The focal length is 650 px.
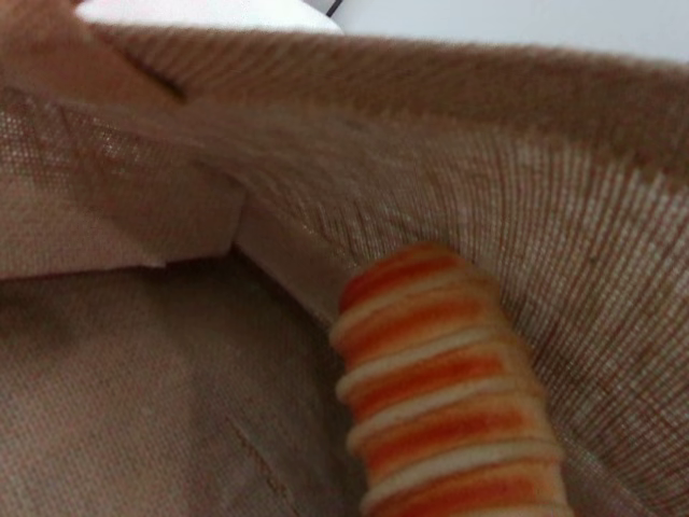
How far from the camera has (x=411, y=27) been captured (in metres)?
0.645

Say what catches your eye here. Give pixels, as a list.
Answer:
- bread [447, 403]
- burlap wall [216, 193]

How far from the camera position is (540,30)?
0.512 m

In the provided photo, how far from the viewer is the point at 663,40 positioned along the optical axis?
42.8cm

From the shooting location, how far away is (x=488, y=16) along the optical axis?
562mm
